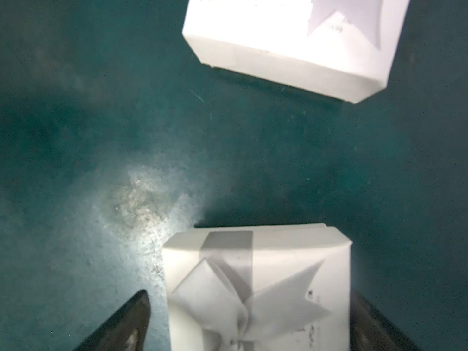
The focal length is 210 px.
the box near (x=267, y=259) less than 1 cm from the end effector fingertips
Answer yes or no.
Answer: No
